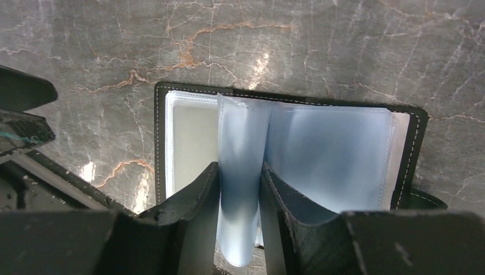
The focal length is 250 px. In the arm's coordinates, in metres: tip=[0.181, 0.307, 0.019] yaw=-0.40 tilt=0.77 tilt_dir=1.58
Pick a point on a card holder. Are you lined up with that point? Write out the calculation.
Card holder: pixel (189, 137)
Where the gripper would land if it went straight down: (245, 161)
Gap right in the picture ≈ -0.041 m
Gap up in the picture ≈ 0.013 m
Picture right, in the arm's axes = (cos(yaw), sin(yaw)) = (cos(-0.40), sin(-0.40)) = (0.921, -0.389)
Picture up, in the arm's axes = (-sin(yaw), cos(yaw)) = (0.389, 0.921)
Move = gap right × picture right + gap up × picture up = -0.041 × (0.921, -0.389) + 0.013 × (0.389, 0.921) = (-0.033, 0.028) m
New position = tip + move = (0.181, 0.307) + (-0.033, 0.028) = (0.148, 0.335) m
Length of the move = √((-0.033)² + 0.028²) = 0.043 m
Lined up (within 0.02 m)? 0.043 ≥ 0.02, so no
